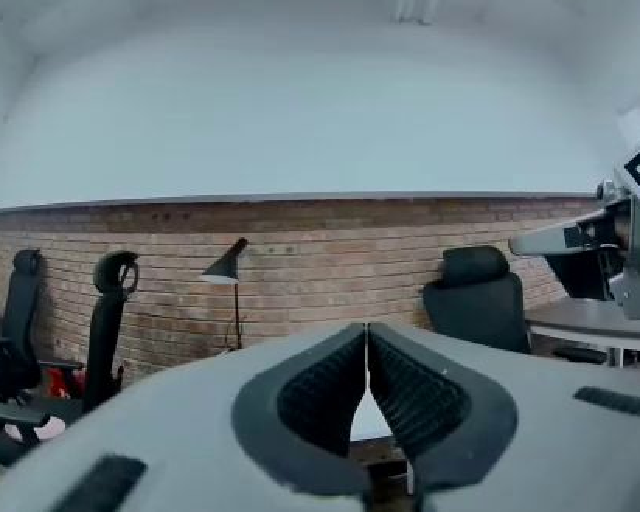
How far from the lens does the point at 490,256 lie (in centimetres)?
93.4

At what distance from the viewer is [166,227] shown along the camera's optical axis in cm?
113.6

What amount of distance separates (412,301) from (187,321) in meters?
1.063

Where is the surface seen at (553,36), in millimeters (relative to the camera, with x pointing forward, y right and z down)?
(963, 2327, -2168)

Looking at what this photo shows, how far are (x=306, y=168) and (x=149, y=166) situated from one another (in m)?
0.801

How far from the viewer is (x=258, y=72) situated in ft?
3.478

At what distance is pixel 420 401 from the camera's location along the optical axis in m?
0.074

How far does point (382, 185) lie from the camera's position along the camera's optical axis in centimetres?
98.2

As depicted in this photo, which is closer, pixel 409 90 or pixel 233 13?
pixel 409 90

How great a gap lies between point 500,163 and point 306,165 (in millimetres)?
1065

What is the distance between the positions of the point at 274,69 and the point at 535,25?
256.5cm

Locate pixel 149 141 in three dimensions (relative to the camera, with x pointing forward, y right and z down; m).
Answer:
(1.037, -0.920, -0.545)

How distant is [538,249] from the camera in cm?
17.5

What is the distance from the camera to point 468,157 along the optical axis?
3.244ft

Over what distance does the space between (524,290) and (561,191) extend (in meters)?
0.698

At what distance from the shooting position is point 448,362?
0.070 metres

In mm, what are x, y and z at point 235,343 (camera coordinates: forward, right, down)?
(1072, -388, 404)

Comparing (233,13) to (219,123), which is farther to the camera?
(233,13)

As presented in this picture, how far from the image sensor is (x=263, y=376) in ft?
0.242

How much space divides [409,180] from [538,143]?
104.3 cm

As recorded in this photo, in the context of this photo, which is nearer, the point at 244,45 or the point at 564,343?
the point at 564,343
